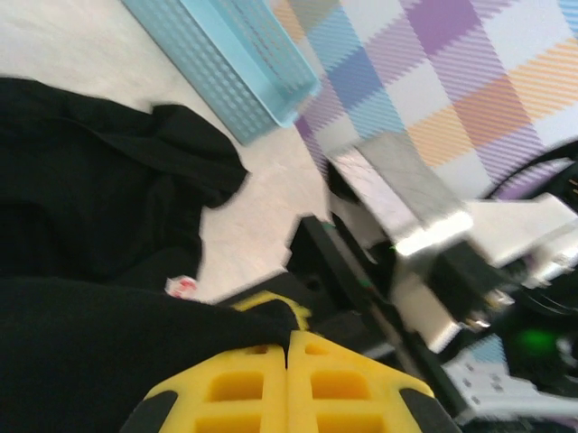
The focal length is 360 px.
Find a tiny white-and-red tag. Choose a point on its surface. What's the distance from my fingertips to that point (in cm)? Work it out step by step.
Where the fingertips would meet: pixel (286, 351), depth ≈ 9.3 cm
Tiny white-and-red tag: pixel (181, 286), depth ≈ 36.9 cm
Ahead = object depth - fingertip depth = 36.9 - 9.3 = 27.6 cm
Right of the fingertips ≈ -10.8 cm
Down from the fingertips ≈ 3.7 cm
Distance = √(ahead² + right² + down²) = √(27.6² + (-10.8)² + 3.7²) = 29.9 cm
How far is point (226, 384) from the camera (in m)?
0.07
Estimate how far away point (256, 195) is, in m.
0.54
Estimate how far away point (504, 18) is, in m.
0.54
